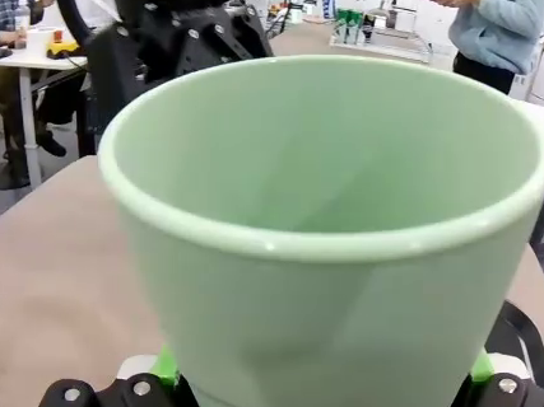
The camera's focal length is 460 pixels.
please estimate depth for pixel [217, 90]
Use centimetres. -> ~10.9 centimetres
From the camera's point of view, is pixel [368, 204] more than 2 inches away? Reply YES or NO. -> YES
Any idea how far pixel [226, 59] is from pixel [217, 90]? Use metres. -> ~0.191 metres
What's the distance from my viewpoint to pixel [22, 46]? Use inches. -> ~63.5 inches
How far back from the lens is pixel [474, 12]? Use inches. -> ~59.2 inches
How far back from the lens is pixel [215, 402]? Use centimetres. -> ~8.5 centimetres
